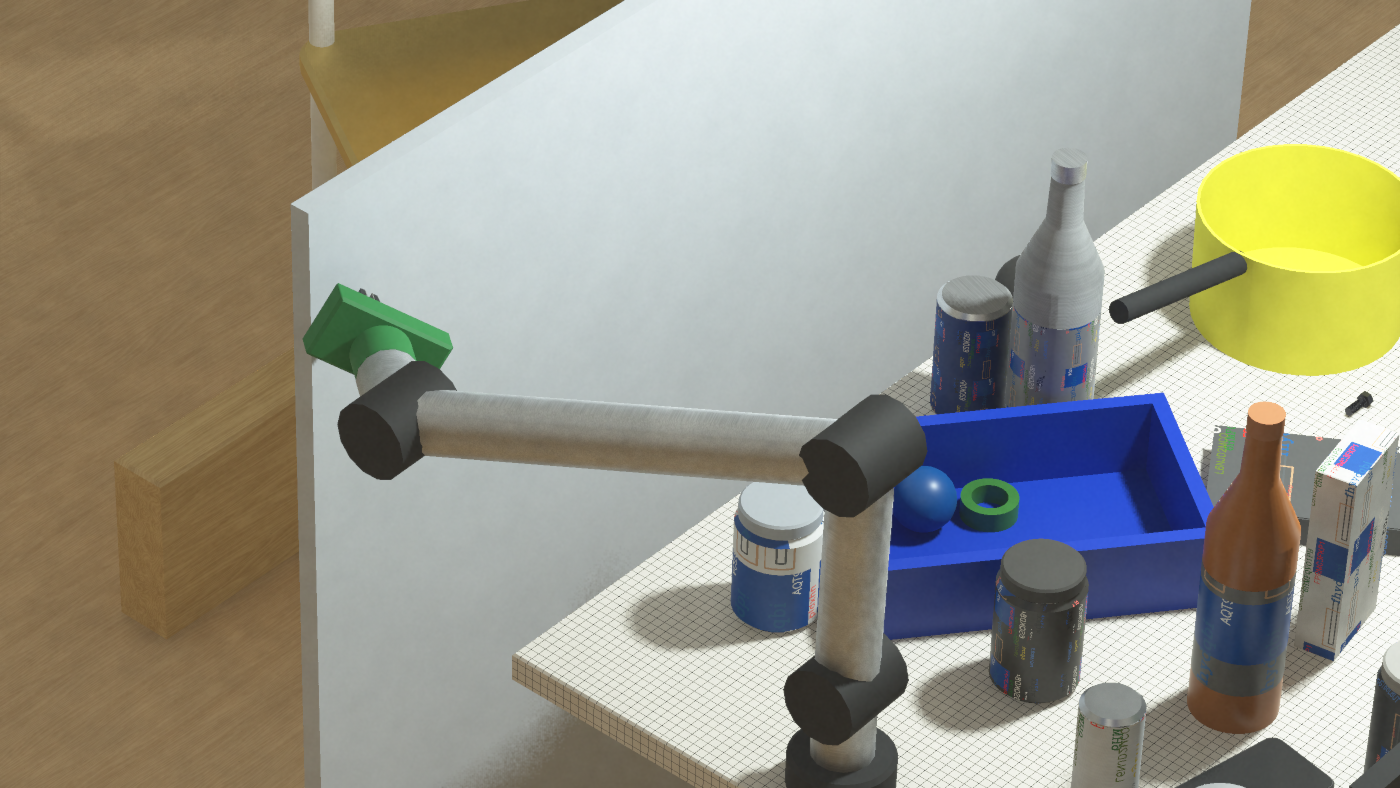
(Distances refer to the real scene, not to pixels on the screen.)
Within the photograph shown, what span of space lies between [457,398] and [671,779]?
1.057m

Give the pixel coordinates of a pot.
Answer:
(1291,261)

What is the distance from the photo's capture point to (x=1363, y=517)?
4310 millimetres

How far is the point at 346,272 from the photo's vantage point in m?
4.324

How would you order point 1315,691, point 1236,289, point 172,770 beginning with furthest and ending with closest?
point 172,770 → point 1236,289 → point 1315,691

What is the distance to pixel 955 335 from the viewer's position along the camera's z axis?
14.956 ft

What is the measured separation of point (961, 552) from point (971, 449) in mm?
183

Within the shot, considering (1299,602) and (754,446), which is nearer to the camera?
(754,446)

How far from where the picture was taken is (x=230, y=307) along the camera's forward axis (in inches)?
242.96

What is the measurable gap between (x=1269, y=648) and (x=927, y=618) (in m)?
0.299

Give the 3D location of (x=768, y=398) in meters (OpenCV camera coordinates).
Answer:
(0.064, 0.004, 4.943)

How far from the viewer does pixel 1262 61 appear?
6.646 m

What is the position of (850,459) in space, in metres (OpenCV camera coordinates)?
(0.114, 0.050, 3.987)

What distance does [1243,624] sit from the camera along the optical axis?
166.54 inches

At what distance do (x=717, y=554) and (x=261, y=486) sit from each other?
1327mm

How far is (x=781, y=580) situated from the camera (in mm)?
4346

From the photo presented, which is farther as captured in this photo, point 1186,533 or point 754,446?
point 1186,533

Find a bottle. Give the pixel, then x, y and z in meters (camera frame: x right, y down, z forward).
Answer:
[1246, 588], at (0.436, 0.155, 4.208)

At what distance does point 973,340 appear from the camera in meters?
4.556
